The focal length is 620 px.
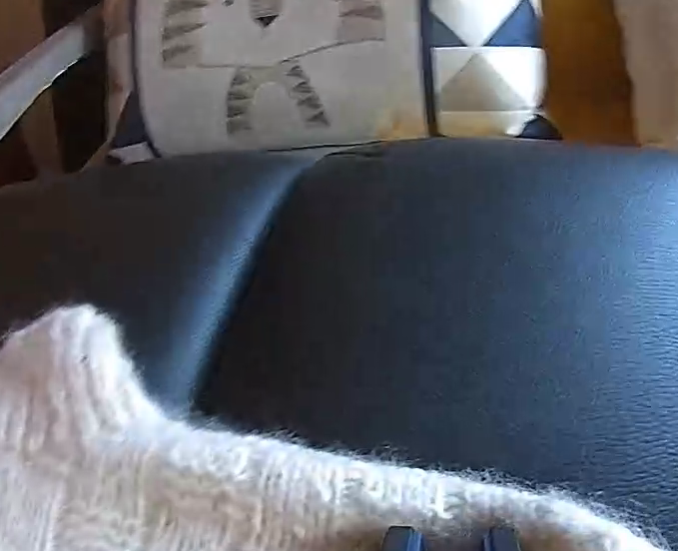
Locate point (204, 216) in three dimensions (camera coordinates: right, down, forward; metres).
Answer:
(-0.056, -0.025, 0.251)

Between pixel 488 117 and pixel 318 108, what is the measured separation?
0.17 metres

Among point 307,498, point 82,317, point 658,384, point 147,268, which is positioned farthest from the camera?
point 147,268

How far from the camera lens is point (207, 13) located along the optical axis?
2.025 feet

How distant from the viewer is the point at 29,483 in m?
0.14

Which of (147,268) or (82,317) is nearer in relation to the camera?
(82,317)

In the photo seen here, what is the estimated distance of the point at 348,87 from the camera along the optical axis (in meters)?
0.60

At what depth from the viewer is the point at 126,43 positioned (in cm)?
65.2

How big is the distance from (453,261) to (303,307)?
0.05m

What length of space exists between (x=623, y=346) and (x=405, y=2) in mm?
498

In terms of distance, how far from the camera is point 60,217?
28.0 cm

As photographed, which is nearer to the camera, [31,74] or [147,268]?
[147,268]

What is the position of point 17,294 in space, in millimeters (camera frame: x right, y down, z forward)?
(-138, 3, 238)

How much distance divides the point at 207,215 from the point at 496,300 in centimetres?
12.7

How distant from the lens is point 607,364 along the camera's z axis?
0.16 metres

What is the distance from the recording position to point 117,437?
0.15 meters

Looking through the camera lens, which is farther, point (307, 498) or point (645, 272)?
point (645, 272)

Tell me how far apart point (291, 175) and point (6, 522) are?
179 mm

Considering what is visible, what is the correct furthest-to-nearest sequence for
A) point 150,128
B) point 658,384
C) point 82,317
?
point 150,128 → point 82,317 → point 658,384

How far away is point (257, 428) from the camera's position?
163mm

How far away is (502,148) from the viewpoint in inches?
9.89

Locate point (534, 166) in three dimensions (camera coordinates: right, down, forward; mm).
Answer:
(77, -46, 239)
